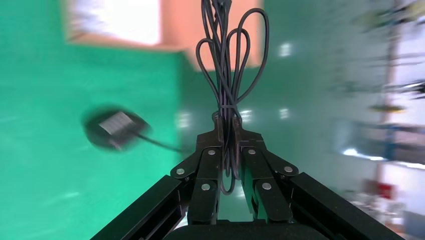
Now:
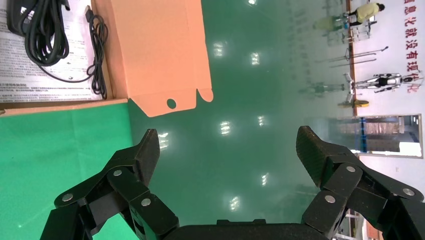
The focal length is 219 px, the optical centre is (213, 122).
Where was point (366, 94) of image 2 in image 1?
[400, 100]
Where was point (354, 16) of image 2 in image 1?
[402, 13]
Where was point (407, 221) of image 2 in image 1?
on the gripper
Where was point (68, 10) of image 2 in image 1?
out of view
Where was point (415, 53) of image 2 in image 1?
out of view
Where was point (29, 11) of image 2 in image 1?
out of view
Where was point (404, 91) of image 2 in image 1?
out of view
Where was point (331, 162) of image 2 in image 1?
on the gripper
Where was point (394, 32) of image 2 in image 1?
out of view
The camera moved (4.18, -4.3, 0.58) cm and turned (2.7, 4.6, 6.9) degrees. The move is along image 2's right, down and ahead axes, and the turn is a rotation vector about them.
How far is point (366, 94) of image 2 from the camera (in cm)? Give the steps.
In image 1: (400, 100)
Lens distortion: small
Without the rotation = (400, 100) rotated by (-2.7, -4.6, -6.9) degrees = (368, 92)
Parallax in x = 368 - 366 = 2 px, too small to triangulate
Depth ≈ 394.6 cm
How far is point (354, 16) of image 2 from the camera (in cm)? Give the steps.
In image 1: (402, 13)
Lens distortion: small
Without the rotation = (402, 13) rotated by (-2.7, -4.6, -6.9) degrees = (357, 13)
Parallax in x = 357 - 354 = 3 px, too small to triangulate
Depth ≈ 385.0 cm
